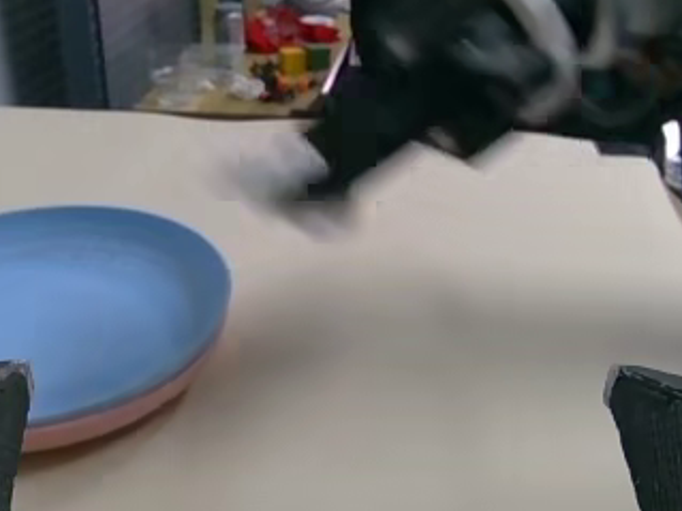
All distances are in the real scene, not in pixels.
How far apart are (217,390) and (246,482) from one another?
0.064 m

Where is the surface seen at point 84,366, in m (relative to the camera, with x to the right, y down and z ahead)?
(-0.118, 0.052, 0.376)

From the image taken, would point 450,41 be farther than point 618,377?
Yes

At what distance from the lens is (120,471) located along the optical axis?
323mm

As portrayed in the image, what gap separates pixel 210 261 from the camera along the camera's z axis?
42.8 centimetres

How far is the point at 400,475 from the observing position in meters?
0.330

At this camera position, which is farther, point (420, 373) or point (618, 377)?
point (420, 373)

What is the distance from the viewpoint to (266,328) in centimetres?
42.9

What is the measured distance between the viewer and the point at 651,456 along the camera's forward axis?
95 mm

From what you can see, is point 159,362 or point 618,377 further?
point 159,362

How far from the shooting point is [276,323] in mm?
434

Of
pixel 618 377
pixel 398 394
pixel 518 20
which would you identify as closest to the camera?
pixel 618 377

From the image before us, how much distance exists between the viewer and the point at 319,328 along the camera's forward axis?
43.1 cm

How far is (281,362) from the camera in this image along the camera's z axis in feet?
1.318

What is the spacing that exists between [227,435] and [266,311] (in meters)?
0.109

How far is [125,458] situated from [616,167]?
1.546ft

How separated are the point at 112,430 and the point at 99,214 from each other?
6.89 inches

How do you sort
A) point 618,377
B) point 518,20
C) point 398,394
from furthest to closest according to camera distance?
point 398,394
point 518,20
point 618,377

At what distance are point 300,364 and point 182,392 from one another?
0.193ft

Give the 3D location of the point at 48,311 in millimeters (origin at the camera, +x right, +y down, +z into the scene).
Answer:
(-151, 29, 421)

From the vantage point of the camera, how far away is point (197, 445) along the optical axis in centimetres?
34.1

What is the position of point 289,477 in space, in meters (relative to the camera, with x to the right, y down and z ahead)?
(-0.020, 0.088, 0.326)

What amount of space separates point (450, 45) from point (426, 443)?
6.20 inches
